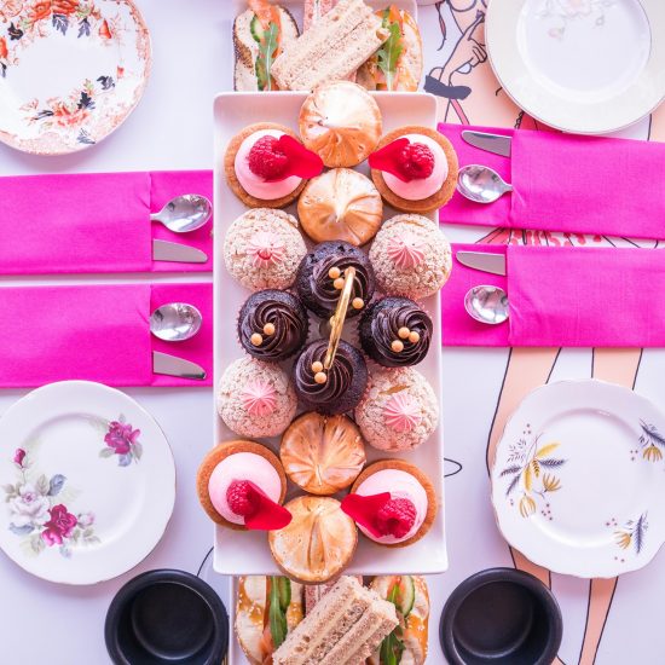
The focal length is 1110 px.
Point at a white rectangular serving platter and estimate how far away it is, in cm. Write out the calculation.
Position in the image: (229, 346)
Edge pixels: (276, 92), (352, 571)
Apparent size = sqrt((352 - 276)**2 + (571 - 92)**2) = 485 px
Real size ~ 35.2 cm
Distance from the camera = focal length * real size / apparent size = 1110 * 35.2 / 485 = 80.6 cm
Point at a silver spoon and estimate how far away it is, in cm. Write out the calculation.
Position in the image: (184, 213)
Edge pixels: (151, 220), (212, 207)
Apparent size = sqrt((212 - 151)**2 + (220 - 207)**2) = 62 px
Real size ~ 5.2 cm
Distance from the camera = focal length * real size / apparent size = 1110 * 5.2 / 62 = 93.1 cm
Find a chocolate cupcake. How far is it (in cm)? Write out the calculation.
Position in the image: (331, 278)
Edge pixels: (296, 287), (373, 269)
Apparent size = sqrt((373 - 296)**2 + (287 - 269)**2) = 79 px
Real size ~ 5.4 cm
Distance from the camera = focal length * real size / apparent size = 1110 * 5.4 / 79 = 75.9 cm
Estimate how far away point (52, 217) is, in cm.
94.2
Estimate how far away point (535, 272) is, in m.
0.95
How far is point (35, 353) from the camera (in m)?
0.93
